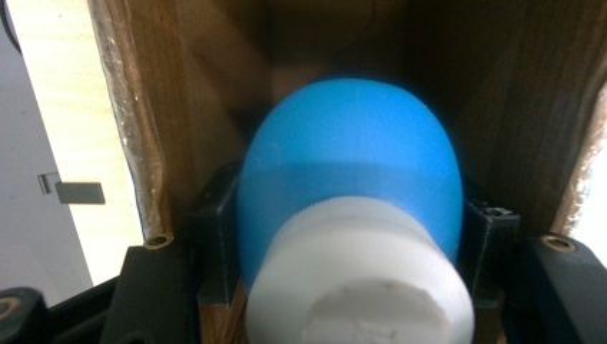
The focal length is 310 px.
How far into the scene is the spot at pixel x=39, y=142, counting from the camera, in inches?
38 in
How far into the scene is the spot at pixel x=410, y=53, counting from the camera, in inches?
8 in
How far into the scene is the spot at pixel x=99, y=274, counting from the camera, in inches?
13 in
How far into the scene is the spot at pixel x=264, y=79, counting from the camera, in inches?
8 in
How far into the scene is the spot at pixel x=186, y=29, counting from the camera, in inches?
4 in
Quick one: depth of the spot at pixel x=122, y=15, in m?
0.06 m
